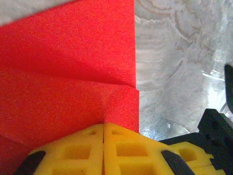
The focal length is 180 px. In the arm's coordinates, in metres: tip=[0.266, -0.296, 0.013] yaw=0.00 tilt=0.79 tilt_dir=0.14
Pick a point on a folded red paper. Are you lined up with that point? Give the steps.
Folded red paper: at (66, 61)
Spot straight below the gripper: (100, 131)
Error right in the picture ~ -0.020 m
Error up in the picture ~ 0.044 m
Picture right, in the arm's axes = (cos(yaw), sin(yaw)) = (cos(0.00), sin(0.00)) = (1.000, 0.000)
Picture up, in the arm's axes = (-sin(yaw), cos(yaw)) = (0.000, 1.000)
Move = error right * picture right + error up * picture up = -0.020 * (1.000, 0.000) + 0.044 * (0.000, 1.000) = (-0.020, 0.044) m
Target = tip + move = (0.266, -0.296) + (-0.020, 0.044) = (0.246, -0.252) m
Distance to move = sqrt((-0.020)**2 + 0.044**2) = 0.048 m
Lined up (within 0.02 m)? 0.048 >= 0.02, so no
